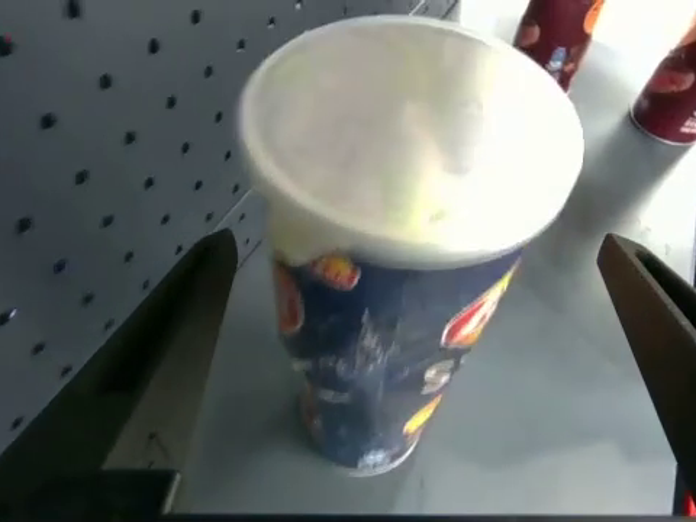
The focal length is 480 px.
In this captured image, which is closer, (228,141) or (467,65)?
(467,65)

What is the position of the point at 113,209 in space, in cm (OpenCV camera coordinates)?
(-9.1, -2.0, 19.3)

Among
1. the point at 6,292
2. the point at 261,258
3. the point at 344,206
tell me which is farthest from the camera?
the point at 261,258

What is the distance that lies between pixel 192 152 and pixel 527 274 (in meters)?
0.22

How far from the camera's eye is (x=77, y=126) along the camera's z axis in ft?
0.54

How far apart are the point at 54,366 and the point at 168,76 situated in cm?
12.4

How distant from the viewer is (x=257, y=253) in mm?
316

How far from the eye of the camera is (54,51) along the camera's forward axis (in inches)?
5.72

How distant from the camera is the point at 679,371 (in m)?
0.09

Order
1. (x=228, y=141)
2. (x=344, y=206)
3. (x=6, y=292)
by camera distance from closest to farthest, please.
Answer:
(x=344, y=206) < (x=6, y=292) < (x=228, y=141)

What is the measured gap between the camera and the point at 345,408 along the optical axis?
0.15 meters

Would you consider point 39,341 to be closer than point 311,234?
No

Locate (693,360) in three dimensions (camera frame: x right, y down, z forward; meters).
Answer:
(0.065, 0.019, 0.084)

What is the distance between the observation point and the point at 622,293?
111mm

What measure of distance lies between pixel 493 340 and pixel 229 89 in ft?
0.66

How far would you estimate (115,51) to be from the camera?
16.4 cm

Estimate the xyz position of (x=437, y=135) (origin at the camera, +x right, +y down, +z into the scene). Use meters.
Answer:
(0.016, -0.023, 0.086)

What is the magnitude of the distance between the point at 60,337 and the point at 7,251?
4.9cm

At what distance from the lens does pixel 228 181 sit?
10.08 inches

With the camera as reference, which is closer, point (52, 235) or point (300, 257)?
point (300, 257)

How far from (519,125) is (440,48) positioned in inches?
0.99

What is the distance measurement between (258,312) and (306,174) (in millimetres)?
222

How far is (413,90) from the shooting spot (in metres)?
0.09
